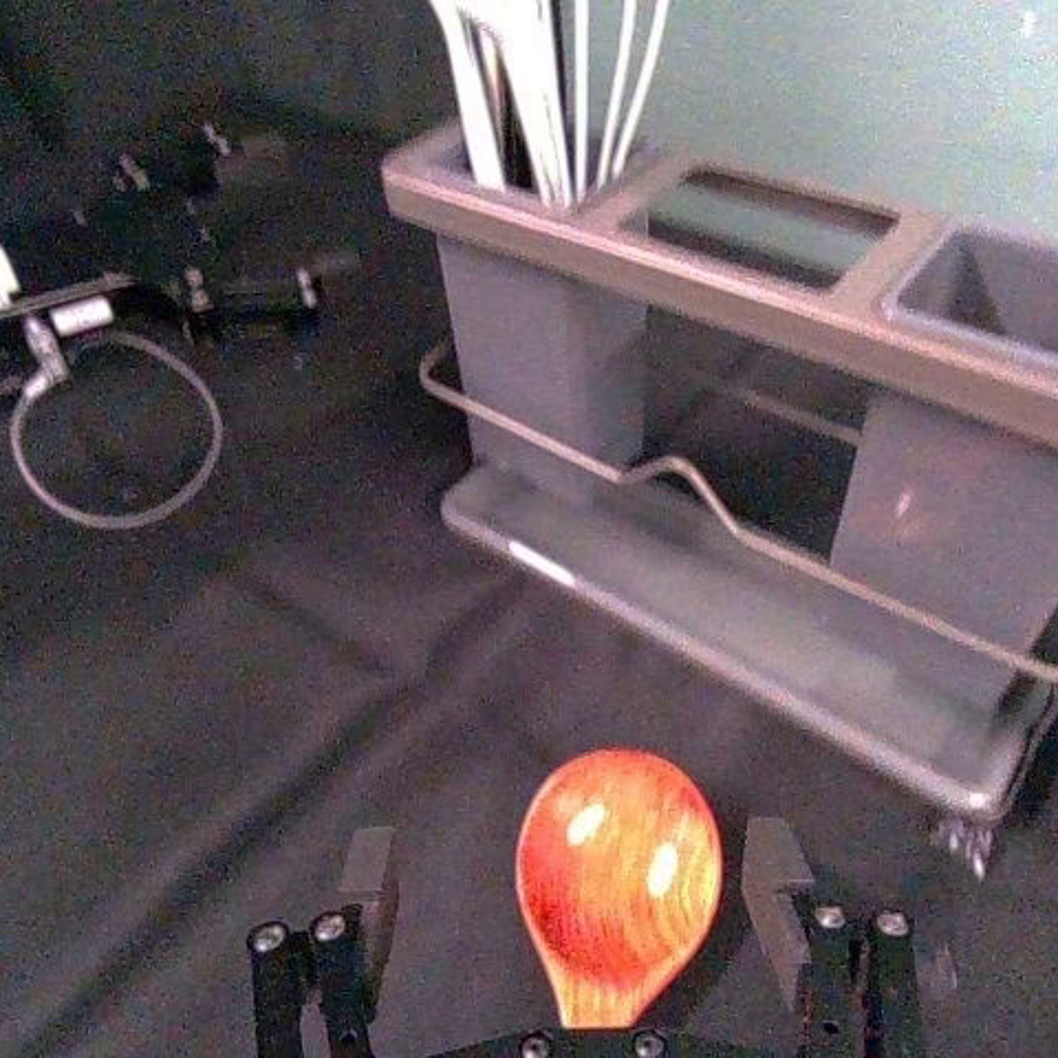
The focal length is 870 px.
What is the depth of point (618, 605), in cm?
33.4
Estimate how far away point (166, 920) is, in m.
0.283
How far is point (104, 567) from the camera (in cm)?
38.8
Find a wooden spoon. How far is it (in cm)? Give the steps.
Pixel: (618, 843)
Opposite edges: (519, 888), (719, 888)
Span in pixels = 719 - 519 = 200 px
True span ≈ 5.9 cm
Distance from the camera = focal length · true span / span in pixels = 870 · 5.9 / 200 = 25.7 cm
